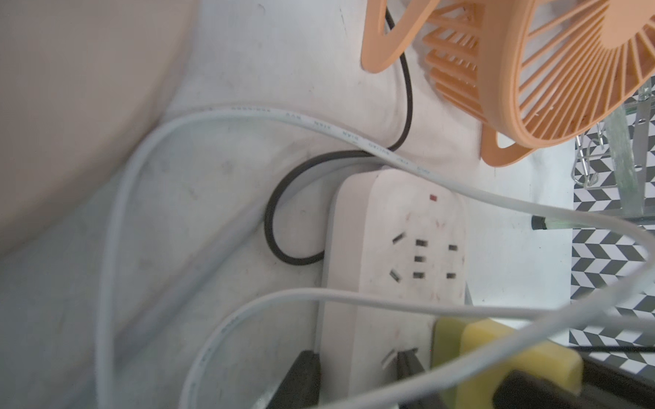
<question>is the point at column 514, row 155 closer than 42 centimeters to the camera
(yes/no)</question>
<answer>yes</answer>
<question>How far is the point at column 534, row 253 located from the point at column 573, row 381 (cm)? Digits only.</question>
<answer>29.3</answer>
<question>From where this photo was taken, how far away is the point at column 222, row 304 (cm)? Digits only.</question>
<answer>9.2</answer>
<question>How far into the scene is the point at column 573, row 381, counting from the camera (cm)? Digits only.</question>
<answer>8.4</answer>
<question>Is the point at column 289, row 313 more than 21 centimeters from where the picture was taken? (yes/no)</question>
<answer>no</answer>
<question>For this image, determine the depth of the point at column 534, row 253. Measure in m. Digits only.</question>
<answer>0.316</answer>
